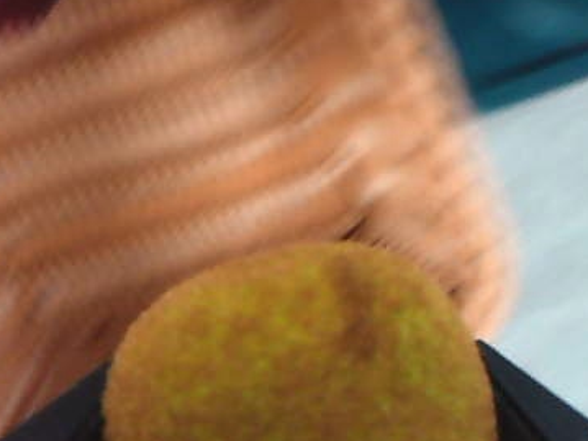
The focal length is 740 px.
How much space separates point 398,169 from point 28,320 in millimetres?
147

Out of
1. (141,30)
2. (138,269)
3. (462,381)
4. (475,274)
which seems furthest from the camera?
(138,269)

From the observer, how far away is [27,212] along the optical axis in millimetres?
268

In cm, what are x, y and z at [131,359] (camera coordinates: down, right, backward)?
(1.7, -2.0, -9.4)

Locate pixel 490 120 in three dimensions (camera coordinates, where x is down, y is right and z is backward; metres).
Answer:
(-0.036, 0.071, -0.265)

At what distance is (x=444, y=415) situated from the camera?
8.6 cm

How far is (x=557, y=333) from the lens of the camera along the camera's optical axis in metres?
0.287

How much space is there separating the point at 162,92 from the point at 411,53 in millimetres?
96

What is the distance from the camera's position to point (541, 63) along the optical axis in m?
0.257

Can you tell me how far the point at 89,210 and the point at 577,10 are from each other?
0.605ft

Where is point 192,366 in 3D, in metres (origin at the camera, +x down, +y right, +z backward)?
(0.017, -0.012, -0.087)

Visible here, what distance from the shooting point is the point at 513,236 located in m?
0.277

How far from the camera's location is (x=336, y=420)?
0.083m

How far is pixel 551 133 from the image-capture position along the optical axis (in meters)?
0.266

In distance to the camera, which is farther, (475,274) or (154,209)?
(154,209)

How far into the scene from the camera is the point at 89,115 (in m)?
0.258

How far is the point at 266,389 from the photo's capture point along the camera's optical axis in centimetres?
8.4

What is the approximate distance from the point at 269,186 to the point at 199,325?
0.176 metres

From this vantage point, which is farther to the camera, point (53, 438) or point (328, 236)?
point (328, 236)

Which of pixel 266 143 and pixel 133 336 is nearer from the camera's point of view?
pixel 133 336

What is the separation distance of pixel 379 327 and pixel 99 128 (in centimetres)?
19.3

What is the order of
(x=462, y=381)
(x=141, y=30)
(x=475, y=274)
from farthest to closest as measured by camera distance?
(x=141, y=30) → (x=475, y=274) → (x=462, y=381)
